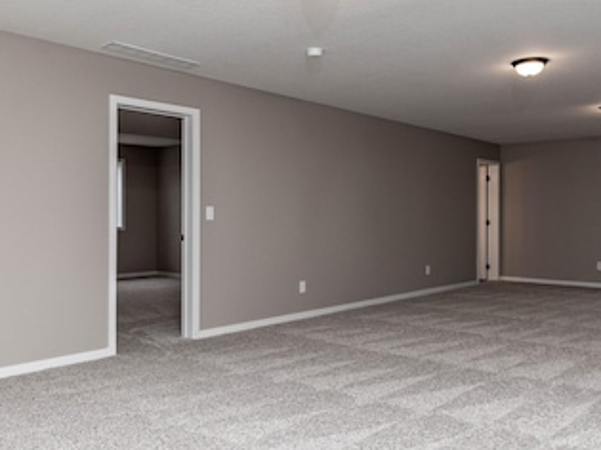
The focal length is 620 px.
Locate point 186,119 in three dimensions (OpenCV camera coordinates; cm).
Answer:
(-104, -96, 558)

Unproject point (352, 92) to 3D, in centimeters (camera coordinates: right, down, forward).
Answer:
(53, -137, 637)

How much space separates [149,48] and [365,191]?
11.8 feet

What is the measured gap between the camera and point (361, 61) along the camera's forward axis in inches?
203

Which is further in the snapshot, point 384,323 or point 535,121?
point 535,121

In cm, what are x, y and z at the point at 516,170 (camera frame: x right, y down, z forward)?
(363, -92, 1046)

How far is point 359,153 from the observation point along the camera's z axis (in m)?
7.51

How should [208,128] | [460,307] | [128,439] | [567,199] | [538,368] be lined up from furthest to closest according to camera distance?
[567,199] → [460,307] → [208,128] → [538,368] → [128,439]

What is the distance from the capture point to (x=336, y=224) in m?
7.17

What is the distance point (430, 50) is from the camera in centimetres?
481

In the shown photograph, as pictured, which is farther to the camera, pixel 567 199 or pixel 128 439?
pixel 567 199

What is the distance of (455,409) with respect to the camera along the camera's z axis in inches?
141

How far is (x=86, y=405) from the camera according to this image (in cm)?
365

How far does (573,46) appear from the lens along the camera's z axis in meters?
4.69

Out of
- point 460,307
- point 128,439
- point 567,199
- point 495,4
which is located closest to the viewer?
point 128,439

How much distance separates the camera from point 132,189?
11186 mm

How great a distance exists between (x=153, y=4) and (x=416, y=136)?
5.37 meters

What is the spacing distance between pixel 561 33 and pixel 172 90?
3141mm

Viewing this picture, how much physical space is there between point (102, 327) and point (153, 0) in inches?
101

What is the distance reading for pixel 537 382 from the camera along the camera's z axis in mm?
4164

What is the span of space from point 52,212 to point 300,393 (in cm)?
229

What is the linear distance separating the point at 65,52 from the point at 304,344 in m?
3.05

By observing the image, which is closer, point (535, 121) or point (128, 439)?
point (128, 439)
